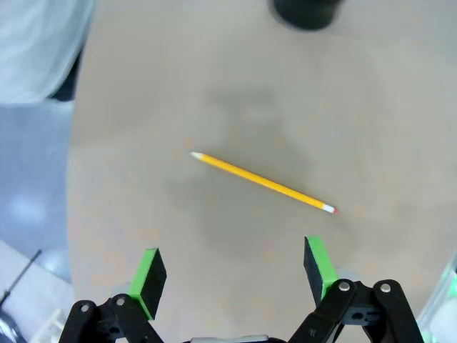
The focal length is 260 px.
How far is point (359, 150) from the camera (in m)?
0.276
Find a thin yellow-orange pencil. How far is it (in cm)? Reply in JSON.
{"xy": [263, 183], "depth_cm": 29.4}
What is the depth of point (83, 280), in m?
0.377
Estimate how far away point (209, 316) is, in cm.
35.1
